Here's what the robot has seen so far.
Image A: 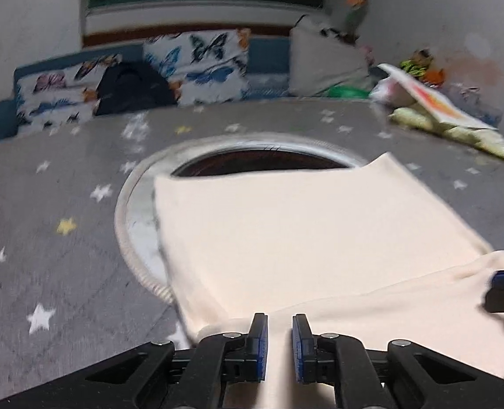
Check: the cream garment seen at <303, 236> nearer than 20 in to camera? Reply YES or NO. YES
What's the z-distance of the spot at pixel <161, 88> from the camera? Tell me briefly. The spot at pixel <161, 88> sits 57.2 in from the camera.
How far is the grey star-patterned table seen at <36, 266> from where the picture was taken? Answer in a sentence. The grey star-patterned table seen at <36, 266> sits 8.6 in from the camera.
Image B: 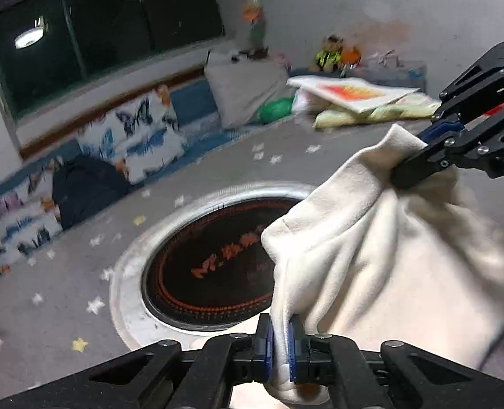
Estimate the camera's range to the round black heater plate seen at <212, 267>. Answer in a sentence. From the lens, the round black heater plate seen at <212, 267> is about 14.1 in away.
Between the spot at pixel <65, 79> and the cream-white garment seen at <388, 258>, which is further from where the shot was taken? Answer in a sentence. Comparing how far the cream-white garment seen at <388, 258> and the spot at pixel <65, 79> are from the camera, the farther is the spot at pixel <65, 79>.
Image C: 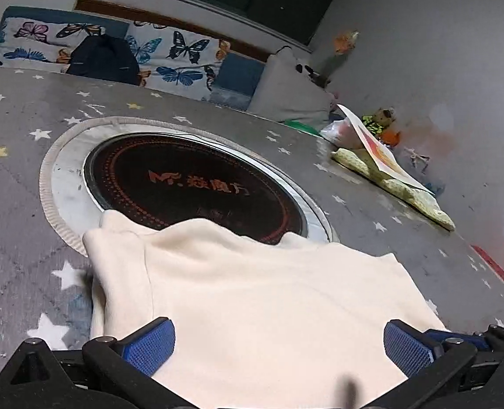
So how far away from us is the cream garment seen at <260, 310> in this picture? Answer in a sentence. The camera is separated from the cream garment seen at <260, 310> by 6.8 in.
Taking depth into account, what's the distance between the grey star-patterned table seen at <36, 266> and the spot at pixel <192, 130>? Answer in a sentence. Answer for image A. A straight line from the grey star-patterned table seen at <36, 266> to the spot at pixel <192, 130> would be 12.0 in long.
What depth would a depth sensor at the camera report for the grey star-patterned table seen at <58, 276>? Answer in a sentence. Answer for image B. The grey star-patterned table seen at <58, 276> has a depth from the camera of 16.9 in.
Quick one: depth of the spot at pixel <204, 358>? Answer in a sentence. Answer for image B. The spot at pixel <204, 358> has a depth from the camera of 3.4 in.
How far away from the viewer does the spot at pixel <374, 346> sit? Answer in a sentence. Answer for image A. Judging by eye, the spot at pixel <374, 346> is 6.1 in from the camera.
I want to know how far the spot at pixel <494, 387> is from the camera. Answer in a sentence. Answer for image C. The spot at pixel <494, 387> has a depth from the camera of 2.1 in.
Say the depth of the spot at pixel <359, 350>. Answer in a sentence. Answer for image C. The picture puts the spot at pixel <359, 350> at a depth of 6.7 in.
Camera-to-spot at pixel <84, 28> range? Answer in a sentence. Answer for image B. The estimated depth of the spot at pixel <84, 28> from the camera is 84.2 in.
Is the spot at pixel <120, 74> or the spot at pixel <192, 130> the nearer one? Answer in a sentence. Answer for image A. Between the spot at pixel <192, 130> and the spot at pixel <120, 74>, the nearer to the camera turns out to be the spot at pixel <192, 130>.
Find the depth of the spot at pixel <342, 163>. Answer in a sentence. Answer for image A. The estimated depth of the spot at pixel <342, 163> from the camera is 15.8 in.
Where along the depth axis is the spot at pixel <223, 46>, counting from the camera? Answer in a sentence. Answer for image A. The picture puts the spot at pixel <223, 46> at a depth of 66.8 in.
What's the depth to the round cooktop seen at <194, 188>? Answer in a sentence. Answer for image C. The scene depth at the round cooktop seen at <194, 188> is 12.7 in.
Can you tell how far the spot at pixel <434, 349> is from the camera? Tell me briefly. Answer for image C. The spot at pixel <434, 349> sits 3.3 in from the camera.
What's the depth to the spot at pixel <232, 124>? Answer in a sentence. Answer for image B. The range from the camera to the spot at pixel <232, 124> is 79.8 in.
